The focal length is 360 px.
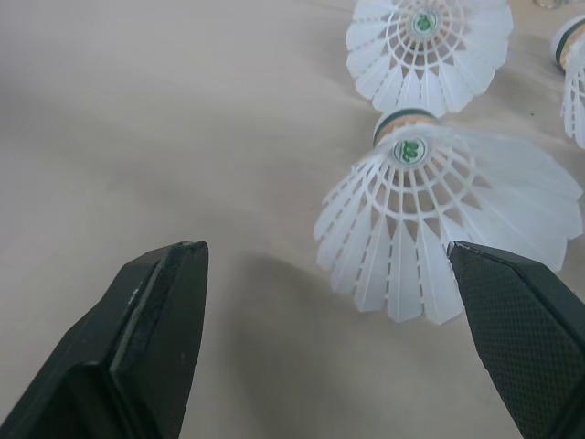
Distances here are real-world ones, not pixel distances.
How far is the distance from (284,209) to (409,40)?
113 mm

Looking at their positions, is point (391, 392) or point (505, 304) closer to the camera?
point (505, 304)

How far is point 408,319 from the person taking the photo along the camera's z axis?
0.116 meters

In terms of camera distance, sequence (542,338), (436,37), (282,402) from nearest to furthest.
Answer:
(542,338), (282,402), (436,37)

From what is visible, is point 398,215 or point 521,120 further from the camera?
point 521,120

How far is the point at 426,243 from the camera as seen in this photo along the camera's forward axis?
0.407ft

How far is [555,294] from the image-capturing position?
6.5 centimetres

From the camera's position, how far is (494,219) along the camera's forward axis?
127mm

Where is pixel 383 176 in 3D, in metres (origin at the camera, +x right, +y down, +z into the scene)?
(0.035, -0.017, 0.140)

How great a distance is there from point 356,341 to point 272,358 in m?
0.026

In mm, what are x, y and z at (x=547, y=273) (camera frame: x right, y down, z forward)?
(51, 10, 71)

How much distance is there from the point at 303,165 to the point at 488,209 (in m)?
0.076

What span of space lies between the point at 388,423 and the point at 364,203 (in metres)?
0.072

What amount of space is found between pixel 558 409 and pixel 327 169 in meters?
0.119

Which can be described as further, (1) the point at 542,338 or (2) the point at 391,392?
(2) the point at 391,392

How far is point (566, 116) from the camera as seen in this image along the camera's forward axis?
176mm

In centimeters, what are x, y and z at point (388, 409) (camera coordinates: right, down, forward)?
(2.6, 5.3, 10.0)

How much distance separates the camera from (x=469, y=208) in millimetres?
131

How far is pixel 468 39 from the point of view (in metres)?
0.175

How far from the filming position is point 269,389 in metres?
0.101

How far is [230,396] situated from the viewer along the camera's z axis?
0.098 meters

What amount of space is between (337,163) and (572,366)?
0.398 ft

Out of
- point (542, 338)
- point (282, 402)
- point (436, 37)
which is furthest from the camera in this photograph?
point (436, 37)
